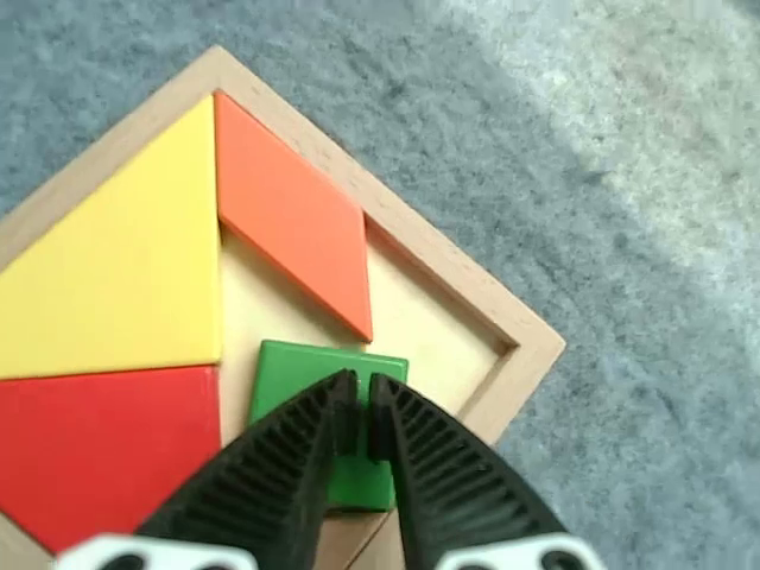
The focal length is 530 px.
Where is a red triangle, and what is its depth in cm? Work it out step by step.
Position in the image: (108, 441)
Opposite edges: (104, 373), (116, 530)
Apparent span = √((116 − 104)² + (530 − 373)²) = 157 px
True span ≈ 3.3 cm
Distance from the camera = focal length × true span / apparent span = 530 × 3.3 / 157 = 11.1 cm
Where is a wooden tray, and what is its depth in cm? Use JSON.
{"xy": [523, 344], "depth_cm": 14.0}
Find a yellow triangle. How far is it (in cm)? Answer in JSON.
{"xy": [132, 273], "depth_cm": 12.4}
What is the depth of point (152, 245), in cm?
12.6
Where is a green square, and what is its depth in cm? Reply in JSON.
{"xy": [298, 369], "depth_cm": 12.4}
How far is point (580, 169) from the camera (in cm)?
16.2
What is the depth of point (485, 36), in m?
0.166
